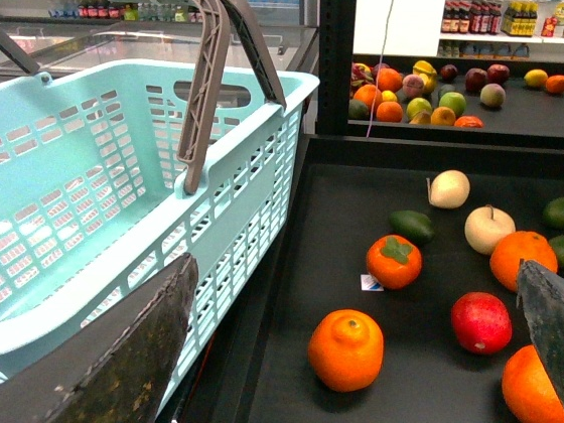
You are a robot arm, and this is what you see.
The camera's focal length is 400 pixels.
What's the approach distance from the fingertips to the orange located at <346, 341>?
22.9 cm

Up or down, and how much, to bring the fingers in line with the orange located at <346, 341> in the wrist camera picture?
31.4 cm down

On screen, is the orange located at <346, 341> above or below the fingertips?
below

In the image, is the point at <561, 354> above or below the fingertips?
below

